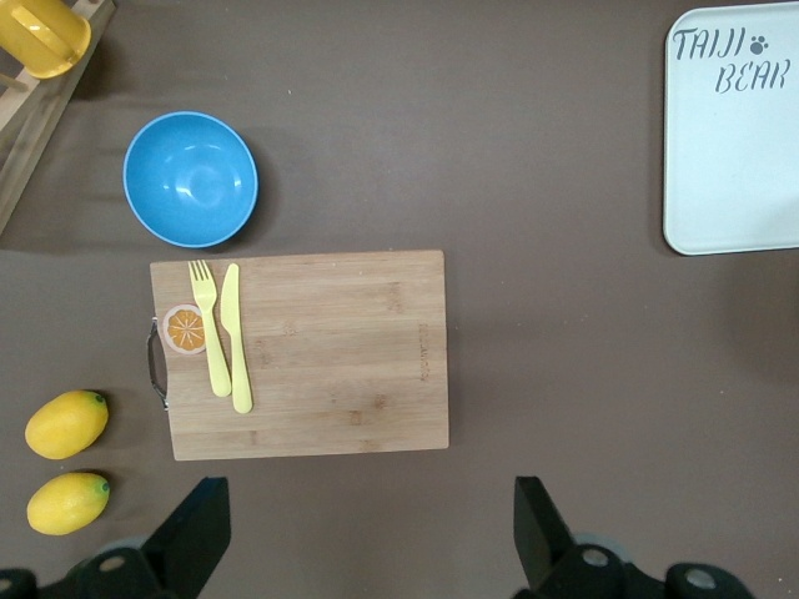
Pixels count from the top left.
The direct distance between the blue bowl near (190, 177) and the orange near (184, 333) works out to 174 mm.
In reality, the orange near (184, 333) is 46 mm wide.
The depth at the orange near (184, 333) is 547 mm.
The blue bowl near (190, 177) is at a depth of 524 mm.
